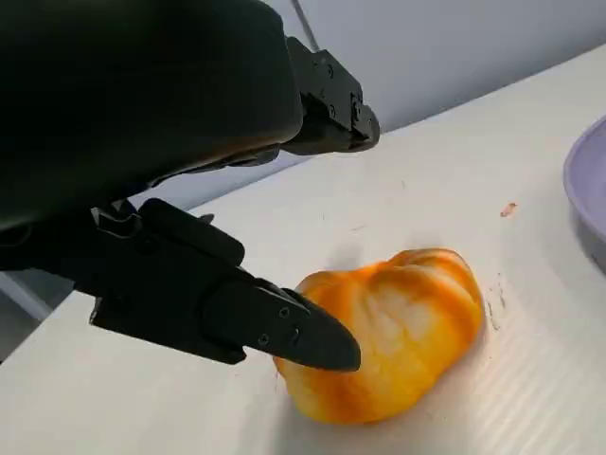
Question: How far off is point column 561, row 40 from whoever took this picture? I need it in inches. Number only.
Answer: 13.9

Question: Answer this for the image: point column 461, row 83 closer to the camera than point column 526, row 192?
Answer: No.

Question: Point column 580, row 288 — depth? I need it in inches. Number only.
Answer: 6.7

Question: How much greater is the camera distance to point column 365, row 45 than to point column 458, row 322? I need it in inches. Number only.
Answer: 8.7

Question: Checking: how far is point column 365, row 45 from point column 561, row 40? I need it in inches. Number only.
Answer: 7.3

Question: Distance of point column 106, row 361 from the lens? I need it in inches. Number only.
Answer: 12.8

